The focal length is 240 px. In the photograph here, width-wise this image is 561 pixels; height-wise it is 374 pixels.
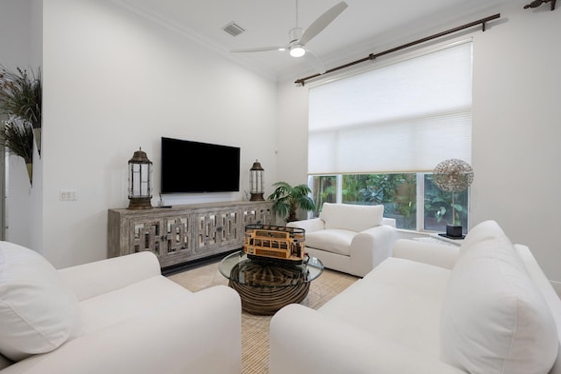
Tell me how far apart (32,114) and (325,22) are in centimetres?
305

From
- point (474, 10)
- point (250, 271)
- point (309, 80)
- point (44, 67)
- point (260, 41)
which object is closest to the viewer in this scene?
point (250, 271)

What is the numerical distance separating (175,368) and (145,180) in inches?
98.2

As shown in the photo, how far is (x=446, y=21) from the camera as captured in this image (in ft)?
10.4

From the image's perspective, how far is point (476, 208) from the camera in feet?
9.71

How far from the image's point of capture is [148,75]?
319 centimetres

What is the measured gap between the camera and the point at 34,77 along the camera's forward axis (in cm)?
266

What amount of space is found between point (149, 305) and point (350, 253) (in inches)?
84.7

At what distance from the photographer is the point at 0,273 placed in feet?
2.52

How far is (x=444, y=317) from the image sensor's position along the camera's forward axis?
90cm

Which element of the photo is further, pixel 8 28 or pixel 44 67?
pixel 8 28

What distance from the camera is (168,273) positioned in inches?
118

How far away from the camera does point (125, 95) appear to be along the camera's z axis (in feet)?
9.78

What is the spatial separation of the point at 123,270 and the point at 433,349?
5.83ft

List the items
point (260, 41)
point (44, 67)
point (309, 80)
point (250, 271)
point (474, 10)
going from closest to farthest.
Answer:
1. point (250, 271)
2. point (44, 67)
3. point (474, 10)
4. point (260, 41)
5. point (309, 80)

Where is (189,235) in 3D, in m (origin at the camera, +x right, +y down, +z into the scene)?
(-1.16, 0.62, 3.10)

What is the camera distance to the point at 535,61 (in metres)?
2.64

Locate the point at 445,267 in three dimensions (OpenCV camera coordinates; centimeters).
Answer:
(130, 64, 192)

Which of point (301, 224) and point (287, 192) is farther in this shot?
point (287, 192)

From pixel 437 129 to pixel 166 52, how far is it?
3776mm

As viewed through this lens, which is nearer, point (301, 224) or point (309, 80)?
point (301, 224)

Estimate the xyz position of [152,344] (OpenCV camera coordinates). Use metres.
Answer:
(-0.45, 0.56, 0.84)

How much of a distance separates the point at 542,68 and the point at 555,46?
0.22m
